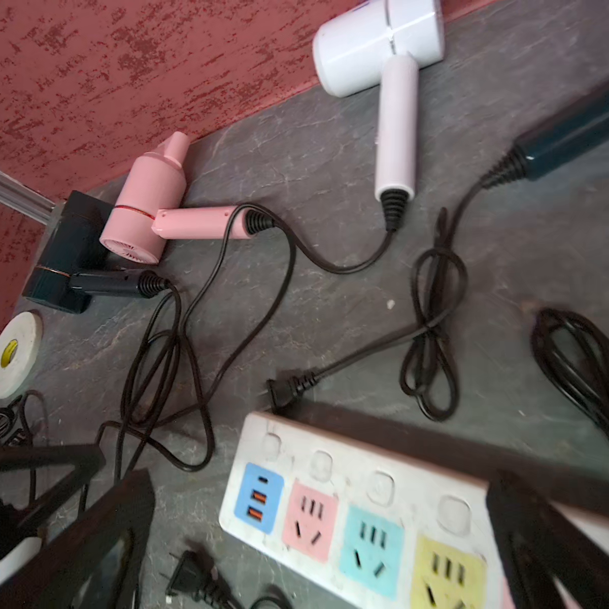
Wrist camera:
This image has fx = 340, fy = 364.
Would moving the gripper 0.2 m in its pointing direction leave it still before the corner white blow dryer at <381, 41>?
Yep.
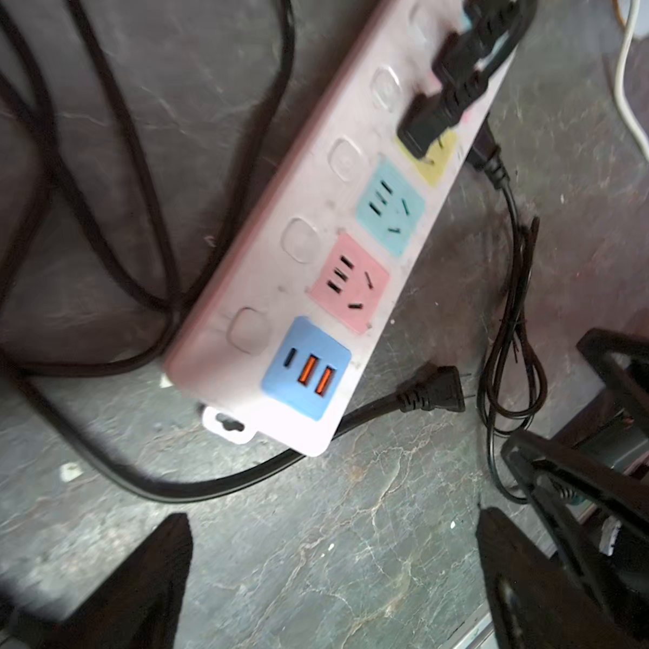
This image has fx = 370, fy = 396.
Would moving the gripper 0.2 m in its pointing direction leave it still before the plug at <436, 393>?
Nope.
